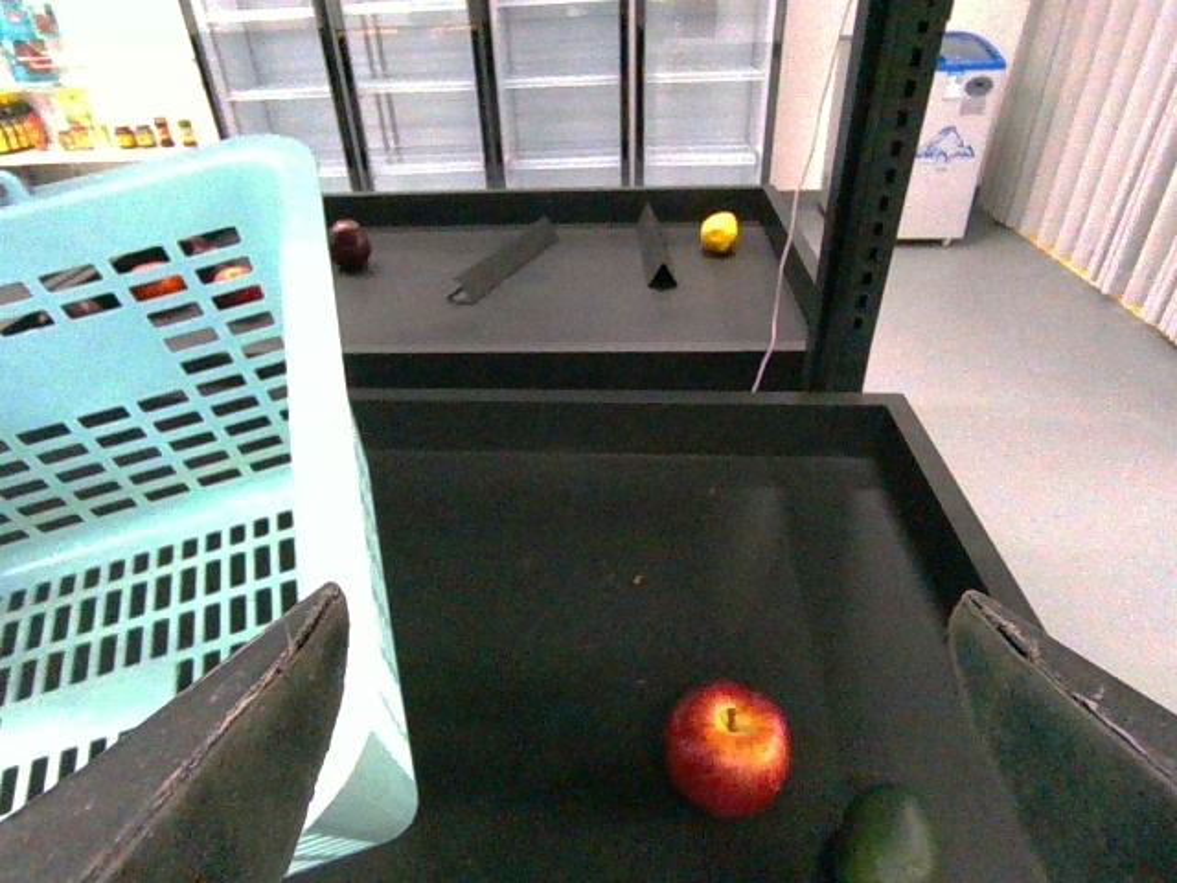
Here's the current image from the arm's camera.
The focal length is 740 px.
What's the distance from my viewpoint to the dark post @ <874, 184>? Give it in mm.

689

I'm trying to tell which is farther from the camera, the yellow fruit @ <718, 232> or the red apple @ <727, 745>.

yellow fruit

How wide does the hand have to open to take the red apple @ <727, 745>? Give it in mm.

81

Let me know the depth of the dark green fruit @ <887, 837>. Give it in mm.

427

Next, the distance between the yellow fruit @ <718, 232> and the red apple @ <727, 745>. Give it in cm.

107.3

